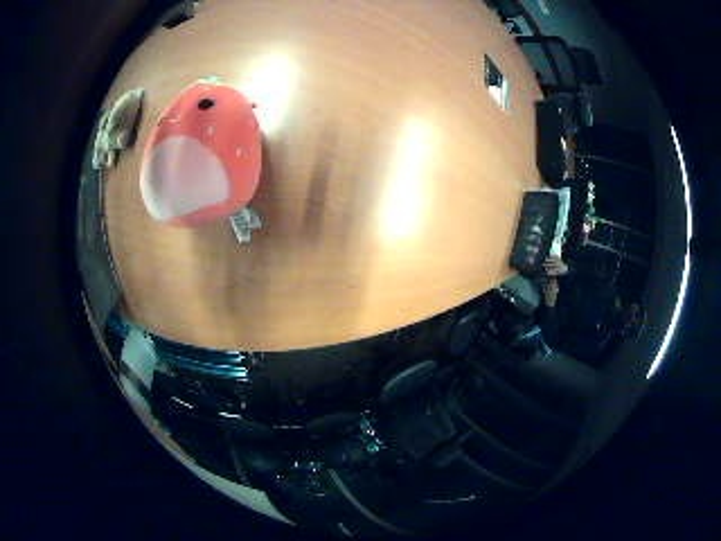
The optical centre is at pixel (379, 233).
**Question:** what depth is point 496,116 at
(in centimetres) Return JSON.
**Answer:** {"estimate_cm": 35.8}

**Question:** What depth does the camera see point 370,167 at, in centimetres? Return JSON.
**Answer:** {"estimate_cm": 22.4}

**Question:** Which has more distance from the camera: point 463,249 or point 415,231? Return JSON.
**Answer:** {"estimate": "point 463,249"}

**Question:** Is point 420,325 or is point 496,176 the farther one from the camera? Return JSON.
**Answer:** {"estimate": "point 420,325"}

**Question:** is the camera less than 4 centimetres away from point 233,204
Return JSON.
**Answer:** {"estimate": false}

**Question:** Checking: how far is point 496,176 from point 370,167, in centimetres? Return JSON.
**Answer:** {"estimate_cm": 39.8}

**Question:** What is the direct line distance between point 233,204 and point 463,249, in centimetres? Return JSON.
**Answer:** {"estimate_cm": 43.1}

